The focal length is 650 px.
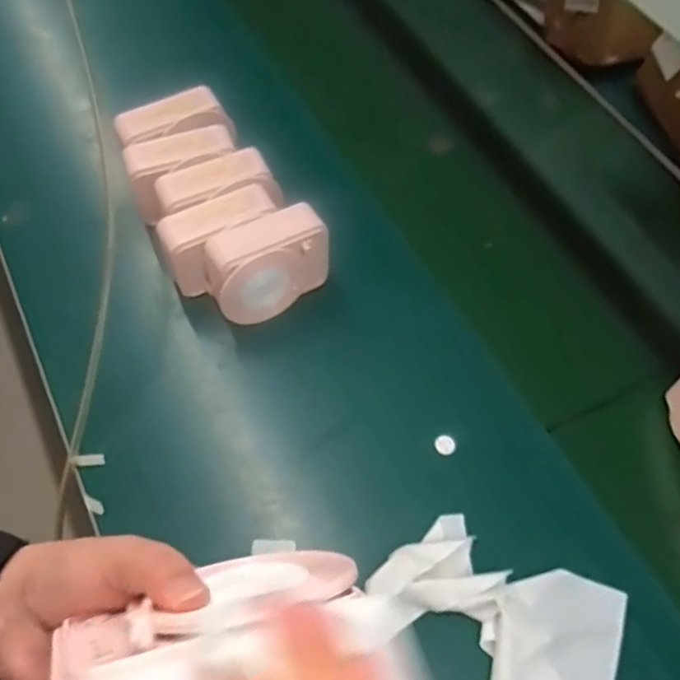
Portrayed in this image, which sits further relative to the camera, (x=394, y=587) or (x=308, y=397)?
(x=308, y=397)

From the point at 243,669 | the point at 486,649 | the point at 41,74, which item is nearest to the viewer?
the point at 243,669

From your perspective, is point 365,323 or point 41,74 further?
point 41,74

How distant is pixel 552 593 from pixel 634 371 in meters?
0.27

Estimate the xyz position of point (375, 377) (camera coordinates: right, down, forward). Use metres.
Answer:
(0.038, 0.040, 0.696)

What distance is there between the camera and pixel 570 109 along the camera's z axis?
0.98 meters

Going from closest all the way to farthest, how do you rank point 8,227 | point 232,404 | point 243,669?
point 243,669 < point 232,404 < point 8,227

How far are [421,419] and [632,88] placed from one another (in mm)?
611

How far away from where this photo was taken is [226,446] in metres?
0.64

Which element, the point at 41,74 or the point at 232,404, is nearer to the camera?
the point at 232,404

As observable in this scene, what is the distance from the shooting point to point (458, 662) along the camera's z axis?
56.4 centimetres

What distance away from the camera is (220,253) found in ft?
2.14

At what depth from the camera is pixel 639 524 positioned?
638 mm

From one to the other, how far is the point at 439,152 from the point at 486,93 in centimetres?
20.8

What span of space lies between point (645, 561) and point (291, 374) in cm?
39.3

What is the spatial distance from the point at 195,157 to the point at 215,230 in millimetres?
102

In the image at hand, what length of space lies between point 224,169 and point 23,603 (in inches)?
20.08

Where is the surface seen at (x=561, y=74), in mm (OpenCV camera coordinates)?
(331, -396, 966)

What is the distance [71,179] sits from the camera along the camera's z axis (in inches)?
32.66

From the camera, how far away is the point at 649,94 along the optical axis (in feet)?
2.97

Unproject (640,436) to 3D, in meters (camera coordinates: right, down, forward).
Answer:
(0.316, 0.101, 0.680)

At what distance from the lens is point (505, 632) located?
0.56m

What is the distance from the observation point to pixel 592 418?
0.69 m
